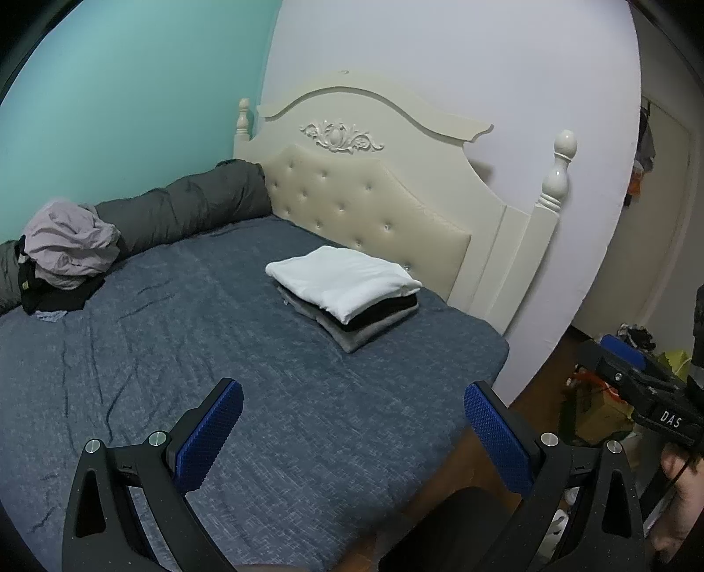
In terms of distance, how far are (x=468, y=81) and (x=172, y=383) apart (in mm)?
1063

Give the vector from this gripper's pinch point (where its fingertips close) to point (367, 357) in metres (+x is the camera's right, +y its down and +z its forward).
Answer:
(0.025, 0.080, 0.440)

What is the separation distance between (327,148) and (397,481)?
961 mm

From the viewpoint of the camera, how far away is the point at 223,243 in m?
0.924

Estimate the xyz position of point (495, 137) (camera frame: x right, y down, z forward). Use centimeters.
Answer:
(38.8, -46.0, 58.6)

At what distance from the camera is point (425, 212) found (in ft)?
2.356

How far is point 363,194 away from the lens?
0.819 meters

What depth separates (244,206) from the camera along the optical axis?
1.006 meters

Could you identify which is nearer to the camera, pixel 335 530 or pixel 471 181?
pixel 335 530

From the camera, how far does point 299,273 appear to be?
2.226ft

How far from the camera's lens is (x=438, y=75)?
1.931ft

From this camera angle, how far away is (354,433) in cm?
42.6

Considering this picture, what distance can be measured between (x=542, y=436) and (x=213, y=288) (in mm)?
800

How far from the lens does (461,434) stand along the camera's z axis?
459 millimetres

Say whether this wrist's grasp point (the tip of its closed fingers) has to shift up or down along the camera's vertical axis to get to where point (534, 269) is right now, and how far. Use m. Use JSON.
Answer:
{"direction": "up", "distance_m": 0.118}

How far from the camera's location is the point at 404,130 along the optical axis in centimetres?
65.6

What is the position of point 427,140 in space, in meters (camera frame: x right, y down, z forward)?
(0.193, -0.440, 0.632)

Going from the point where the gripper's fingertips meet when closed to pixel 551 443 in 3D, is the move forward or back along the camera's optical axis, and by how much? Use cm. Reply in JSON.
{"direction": "back", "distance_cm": 6.7}

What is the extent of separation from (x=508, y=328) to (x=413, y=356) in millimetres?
407

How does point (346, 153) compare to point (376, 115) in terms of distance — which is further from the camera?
point (346, 153)

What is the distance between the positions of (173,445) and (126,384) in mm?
554

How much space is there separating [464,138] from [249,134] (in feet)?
3.775

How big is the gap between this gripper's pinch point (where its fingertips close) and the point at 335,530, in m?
0.326

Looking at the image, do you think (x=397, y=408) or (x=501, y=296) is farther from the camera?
(x=501, y=296)

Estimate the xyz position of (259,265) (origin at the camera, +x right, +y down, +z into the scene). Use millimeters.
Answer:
(-305, -118, 835)

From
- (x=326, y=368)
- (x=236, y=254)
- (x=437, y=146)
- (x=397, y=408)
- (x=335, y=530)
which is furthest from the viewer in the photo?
(x=236, y=254)

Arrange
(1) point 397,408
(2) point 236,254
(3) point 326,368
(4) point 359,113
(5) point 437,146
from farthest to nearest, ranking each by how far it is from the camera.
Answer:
(2) point 236,254 → (4) point 359,113 → (5) point 437,146 → (3) point 326,368 → (1) point 397,408
